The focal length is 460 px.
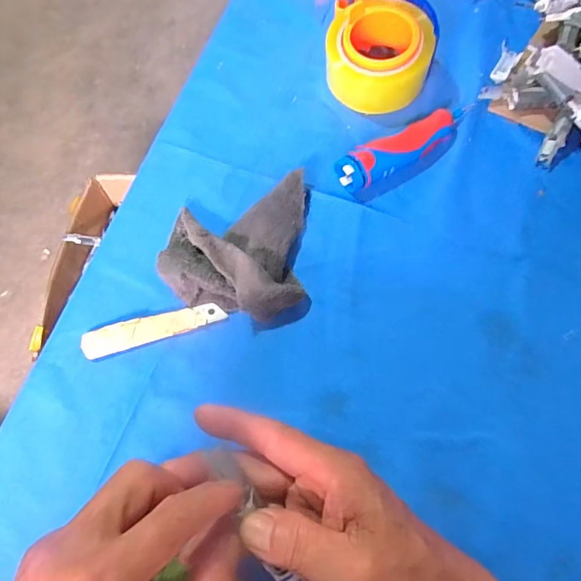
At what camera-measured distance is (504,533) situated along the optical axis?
31.2cm

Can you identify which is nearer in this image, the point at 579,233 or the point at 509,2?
the point at 579,233

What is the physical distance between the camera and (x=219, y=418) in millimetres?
258

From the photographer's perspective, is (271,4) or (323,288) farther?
(271,4)

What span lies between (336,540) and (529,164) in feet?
1.243

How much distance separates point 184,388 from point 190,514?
147 millimetres

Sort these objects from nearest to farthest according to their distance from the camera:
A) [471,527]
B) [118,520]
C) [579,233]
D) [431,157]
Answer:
[118,520], [471,527], [579,233], [431,157]

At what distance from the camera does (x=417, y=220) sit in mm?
415

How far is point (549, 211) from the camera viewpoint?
411 mm

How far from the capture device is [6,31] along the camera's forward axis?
4.860 ft

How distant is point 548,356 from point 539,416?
4.9cm

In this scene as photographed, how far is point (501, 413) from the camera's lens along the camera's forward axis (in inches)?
13.51

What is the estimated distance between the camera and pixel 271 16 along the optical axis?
20.80 inches

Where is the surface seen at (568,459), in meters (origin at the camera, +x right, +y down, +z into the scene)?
(0.199, 0.121, 0.328)

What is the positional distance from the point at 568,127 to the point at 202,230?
0.352 metres

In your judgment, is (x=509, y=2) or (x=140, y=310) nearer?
(x=140, y=310)

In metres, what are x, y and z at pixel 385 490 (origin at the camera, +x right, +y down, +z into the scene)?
(0.051, 0.108, 0.246)

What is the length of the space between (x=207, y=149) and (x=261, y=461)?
0.322 m

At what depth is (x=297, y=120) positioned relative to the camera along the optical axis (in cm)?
47.3

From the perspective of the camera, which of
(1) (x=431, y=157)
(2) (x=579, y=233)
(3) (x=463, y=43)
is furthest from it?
(3) (x=463, y=43)

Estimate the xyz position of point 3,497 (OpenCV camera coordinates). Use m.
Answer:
(-0.203, 0.146, 0.324)

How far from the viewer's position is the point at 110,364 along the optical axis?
366mm

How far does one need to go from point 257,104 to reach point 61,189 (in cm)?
88.2
